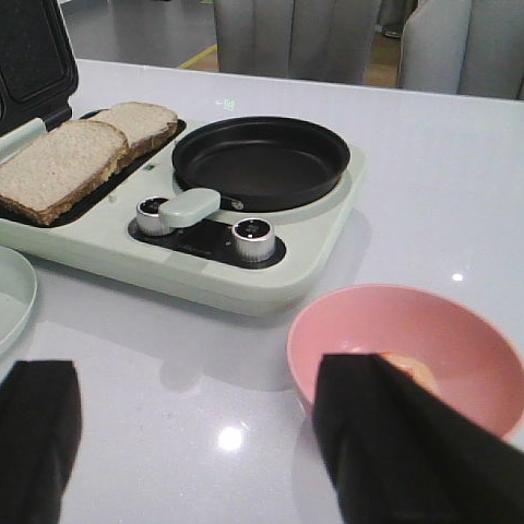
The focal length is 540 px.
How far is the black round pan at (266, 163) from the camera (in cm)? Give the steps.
Physical span ≈ 15.6 cm
Edges: (174, 164), (347, 164)
Span in pixels = 347 - 174 = 173 px
Distance = focal length × physical span / span in pixels = 540 × 15.6 / 173 = 48.7 cm
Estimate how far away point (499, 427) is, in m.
0.294
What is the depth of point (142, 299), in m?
0.464
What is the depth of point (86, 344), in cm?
42.5
